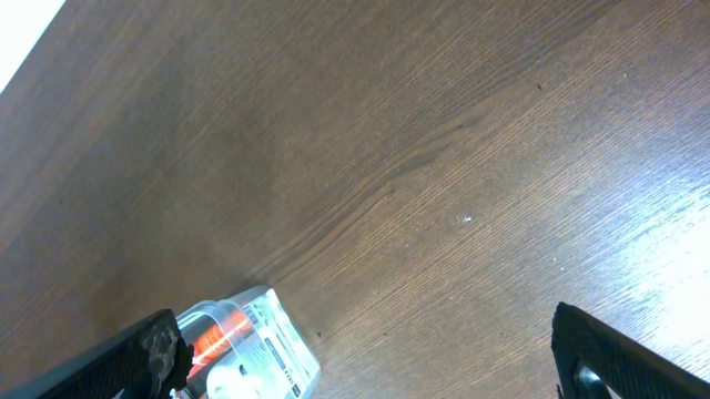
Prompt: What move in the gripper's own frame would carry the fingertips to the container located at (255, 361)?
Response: Left 7.8 centimeters / down 16.8 centimeters / forward 13.5 centimeters

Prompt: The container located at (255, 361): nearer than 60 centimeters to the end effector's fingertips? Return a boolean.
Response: True

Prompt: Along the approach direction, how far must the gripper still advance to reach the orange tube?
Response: About 13.4 centimeters

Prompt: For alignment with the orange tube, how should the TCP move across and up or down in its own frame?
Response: Left 11.1 centimeters / down 15.0 centimeters

